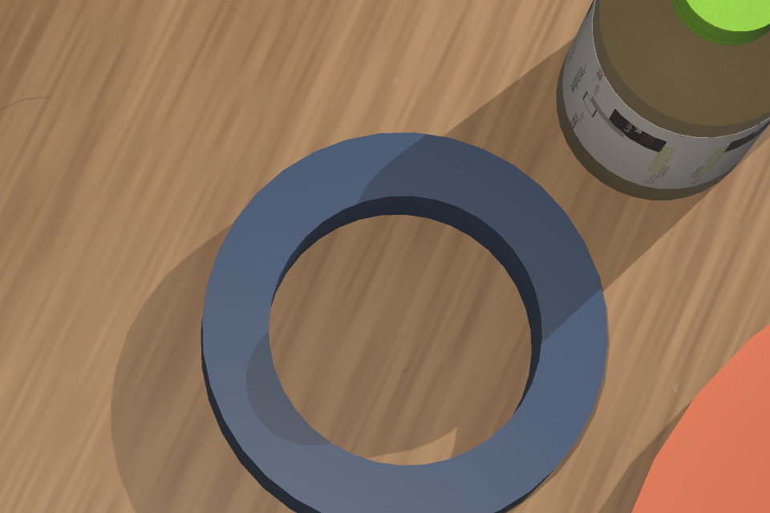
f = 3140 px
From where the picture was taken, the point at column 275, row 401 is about 86.3 centimeters away.
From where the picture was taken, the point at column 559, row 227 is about 88.0 centimeters away.
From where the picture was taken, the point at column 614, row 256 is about 90.4 centimeters away.
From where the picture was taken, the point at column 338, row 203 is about 87.6 centimeters away.
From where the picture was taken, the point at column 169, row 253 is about 89.4 centimeters away.
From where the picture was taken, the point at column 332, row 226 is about 89.1 centimeters away.
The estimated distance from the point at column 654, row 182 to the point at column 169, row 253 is 13.9 centimeters.
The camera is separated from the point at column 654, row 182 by 88.7 centimeters.
